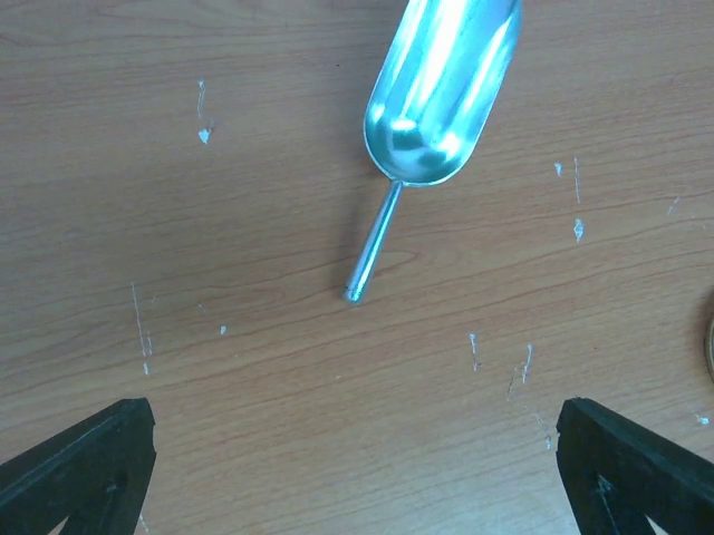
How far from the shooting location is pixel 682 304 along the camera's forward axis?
0.248 meters

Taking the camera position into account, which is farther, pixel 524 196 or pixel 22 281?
pixel 524 196

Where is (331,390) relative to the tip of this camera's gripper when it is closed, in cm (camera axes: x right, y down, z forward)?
(-1.1, 2.6, 12.2)

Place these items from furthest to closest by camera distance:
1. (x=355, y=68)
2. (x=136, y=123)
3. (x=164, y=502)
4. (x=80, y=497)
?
(x=355, y=68) → (x=136, y=123) → (x=164, y=502) → (x=80, y=497)

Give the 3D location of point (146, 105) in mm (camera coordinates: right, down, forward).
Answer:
(-114, -91, 240)

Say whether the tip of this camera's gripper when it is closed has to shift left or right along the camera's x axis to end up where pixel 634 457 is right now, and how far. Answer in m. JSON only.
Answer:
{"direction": "right", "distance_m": 0.044}

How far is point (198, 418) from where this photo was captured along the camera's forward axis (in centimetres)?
20.8

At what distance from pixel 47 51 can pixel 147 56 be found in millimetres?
54

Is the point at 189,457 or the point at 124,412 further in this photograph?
the point at 189,457

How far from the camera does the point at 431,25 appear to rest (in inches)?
7.88

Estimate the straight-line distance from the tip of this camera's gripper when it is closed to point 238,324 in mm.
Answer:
137

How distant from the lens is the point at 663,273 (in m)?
0.251

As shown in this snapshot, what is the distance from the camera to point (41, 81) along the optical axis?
0.776 feet

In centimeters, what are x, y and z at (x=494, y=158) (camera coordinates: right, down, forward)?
(8.3, -6.5, 25.6)

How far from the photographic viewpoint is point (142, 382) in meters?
0.208

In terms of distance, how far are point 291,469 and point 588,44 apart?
313 millimetres

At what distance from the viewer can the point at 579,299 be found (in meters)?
0.242

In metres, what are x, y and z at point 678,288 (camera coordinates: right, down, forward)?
(0.189, 0.011, 0.250)

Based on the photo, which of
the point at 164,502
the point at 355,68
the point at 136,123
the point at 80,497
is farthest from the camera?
the point at 355,68

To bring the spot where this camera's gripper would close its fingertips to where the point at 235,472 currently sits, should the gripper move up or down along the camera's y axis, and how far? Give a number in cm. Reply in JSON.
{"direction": "down", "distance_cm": 6.1}

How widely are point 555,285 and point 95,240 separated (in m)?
0.246

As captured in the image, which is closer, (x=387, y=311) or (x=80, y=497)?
(x=80, y=497)

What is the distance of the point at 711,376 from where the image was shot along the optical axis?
0.786ft

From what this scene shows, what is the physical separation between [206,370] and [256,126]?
5.29 inches

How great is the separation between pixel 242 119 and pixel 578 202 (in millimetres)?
200

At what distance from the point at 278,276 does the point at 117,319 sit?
8.1 cm

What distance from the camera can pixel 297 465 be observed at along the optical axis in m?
0.208
